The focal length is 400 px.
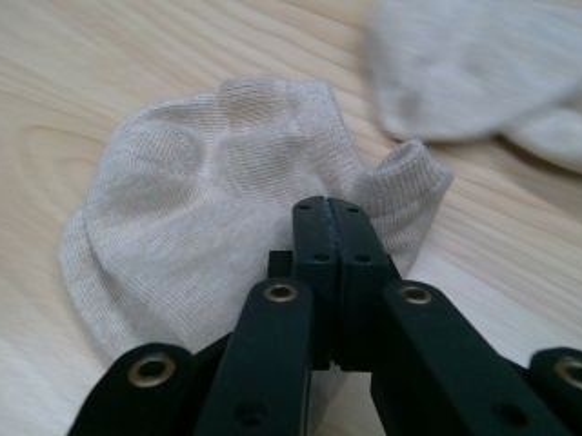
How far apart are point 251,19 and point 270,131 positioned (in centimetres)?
7.3

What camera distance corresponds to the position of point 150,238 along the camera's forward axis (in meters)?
0.10

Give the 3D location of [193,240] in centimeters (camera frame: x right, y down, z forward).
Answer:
(-2.4, 0.6, 9.8)

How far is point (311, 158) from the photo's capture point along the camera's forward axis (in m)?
0.12

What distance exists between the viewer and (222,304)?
0.297 feet

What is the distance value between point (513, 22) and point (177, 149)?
0.14 meters

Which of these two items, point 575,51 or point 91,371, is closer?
point 91,371

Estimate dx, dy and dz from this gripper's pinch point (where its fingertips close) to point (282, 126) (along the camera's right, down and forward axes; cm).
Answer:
(-1.2, -3.5, 0.9)

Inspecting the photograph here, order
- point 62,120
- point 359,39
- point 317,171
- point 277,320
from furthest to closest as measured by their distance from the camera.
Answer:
point 359,39 > point 62,120 > point 317,171 > point 277,320

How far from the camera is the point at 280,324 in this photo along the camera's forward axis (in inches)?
2.50

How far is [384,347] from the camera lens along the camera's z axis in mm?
73

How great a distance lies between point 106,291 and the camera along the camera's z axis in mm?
92

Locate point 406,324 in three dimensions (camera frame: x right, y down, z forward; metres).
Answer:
(0.019, 0.017, 0.065)

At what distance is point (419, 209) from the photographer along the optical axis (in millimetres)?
104

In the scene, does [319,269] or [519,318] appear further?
[519,318]

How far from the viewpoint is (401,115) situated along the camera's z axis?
13.5 centimetres

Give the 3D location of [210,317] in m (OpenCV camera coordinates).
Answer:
(-0.018, 0.022, 0.089)

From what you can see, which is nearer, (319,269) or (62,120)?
(319,269)

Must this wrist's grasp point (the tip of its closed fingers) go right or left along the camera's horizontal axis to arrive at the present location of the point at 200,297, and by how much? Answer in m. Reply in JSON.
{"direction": "left", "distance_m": 0.030}

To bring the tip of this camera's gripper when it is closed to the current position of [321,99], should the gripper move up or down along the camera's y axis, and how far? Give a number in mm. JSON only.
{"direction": "up", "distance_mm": 44}

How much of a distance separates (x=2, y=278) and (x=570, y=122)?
187mm

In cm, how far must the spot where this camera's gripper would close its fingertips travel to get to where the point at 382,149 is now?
4.0

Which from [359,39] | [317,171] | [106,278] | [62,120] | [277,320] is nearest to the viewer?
[277,320]

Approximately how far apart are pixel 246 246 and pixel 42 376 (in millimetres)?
61

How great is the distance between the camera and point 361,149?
4.76 inches

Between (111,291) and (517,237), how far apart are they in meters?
0.11
